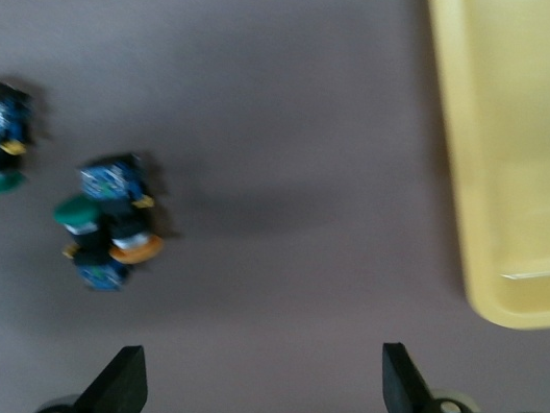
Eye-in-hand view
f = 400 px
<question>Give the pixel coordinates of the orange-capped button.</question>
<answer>(133, 253)</answer>
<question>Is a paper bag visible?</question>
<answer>no</answer>
